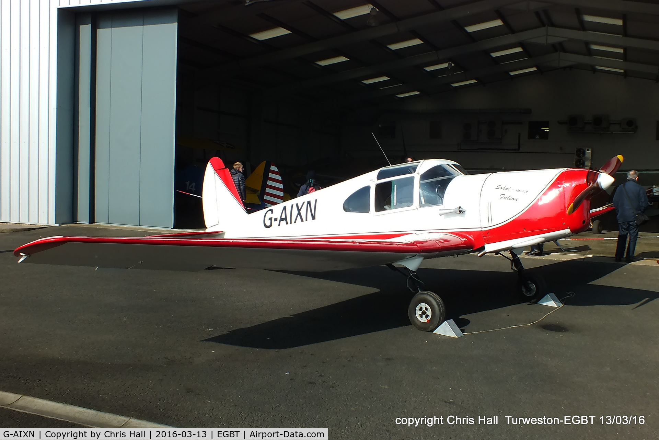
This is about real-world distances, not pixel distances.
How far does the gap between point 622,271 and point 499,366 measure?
5.90 meters

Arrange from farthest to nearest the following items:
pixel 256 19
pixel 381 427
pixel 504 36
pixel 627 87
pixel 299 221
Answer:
pixel 627 87, pixel 504 36, pixel 256 19, pixel 299 221, pixel 381 427

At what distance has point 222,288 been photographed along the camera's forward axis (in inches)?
281

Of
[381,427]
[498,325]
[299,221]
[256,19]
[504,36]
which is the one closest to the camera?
[381,427]

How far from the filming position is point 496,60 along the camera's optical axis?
28.5 meters

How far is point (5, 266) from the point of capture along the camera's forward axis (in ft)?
27.0

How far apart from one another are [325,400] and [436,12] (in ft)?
60.1

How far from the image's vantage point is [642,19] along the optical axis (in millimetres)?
18016

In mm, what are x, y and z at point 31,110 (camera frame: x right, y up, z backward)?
(-9069, 3336, -14711)

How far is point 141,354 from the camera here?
14.2 feet

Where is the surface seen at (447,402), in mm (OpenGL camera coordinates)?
(828, -1284, -3396)

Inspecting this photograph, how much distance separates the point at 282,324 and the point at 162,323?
1.30 m

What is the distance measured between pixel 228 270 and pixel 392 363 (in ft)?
16.6

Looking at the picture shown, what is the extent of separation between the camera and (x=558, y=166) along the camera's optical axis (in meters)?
32.9

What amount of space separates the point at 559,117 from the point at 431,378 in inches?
1335

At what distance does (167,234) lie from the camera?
265 inches

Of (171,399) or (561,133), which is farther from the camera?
(561,133)

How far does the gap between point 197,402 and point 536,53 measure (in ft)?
100

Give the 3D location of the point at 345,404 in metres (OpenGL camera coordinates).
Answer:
(0.11, -1.27, -3.33)

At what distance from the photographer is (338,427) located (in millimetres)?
3020

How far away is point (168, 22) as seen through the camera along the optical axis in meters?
14.2

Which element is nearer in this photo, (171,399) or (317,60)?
(171,399)
